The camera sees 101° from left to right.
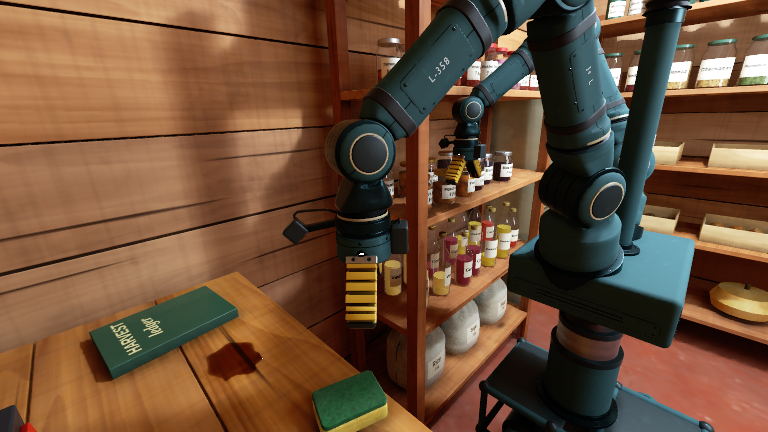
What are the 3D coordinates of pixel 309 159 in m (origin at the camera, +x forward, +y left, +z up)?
(1.079, 0.253, 0.192)

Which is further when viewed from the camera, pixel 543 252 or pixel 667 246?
pixel 667 246

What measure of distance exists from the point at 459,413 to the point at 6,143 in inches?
65.63

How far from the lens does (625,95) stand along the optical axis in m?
1.662

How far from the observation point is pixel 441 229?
1.748 metres

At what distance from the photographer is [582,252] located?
0.600m

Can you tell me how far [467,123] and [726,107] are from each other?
6.203 feet

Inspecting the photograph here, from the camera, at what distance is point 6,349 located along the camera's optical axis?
2.176 feet

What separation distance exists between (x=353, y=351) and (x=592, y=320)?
932 millimetres

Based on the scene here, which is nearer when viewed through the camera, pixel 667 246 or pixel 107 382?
pixel 107 382

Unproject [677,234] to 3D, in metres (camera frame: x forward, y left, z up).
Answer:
(1.729, -1.598, -0.101)

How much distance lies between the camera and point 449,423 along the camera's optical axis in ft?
4.467

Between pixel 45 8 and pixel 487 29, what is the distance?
0.833 m

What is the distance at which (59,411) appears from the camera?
47.8 centimetres

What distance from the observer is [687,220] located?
1.949 metres

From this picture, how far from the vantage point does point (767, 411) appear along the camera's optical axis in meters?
1.374

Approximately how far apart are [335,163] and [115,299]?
2.591 feet

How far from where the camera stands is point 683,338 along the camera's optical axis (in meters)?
1.816

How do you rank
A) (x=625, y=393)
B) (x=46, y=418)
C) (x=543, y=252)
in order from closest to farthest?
(x=46, y=418)
(x=543, y=252)
(x=625, y=393)

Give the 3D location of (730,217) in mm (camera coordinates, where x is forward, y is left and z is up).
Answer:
(1708, -1864, -8)

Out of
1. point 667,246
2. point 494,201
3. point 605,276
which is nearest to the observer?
point 605,276

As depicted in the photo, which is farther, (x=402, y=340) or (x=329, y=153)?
(x=402, y=340)

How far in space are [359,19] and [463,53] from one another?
921 millimetres
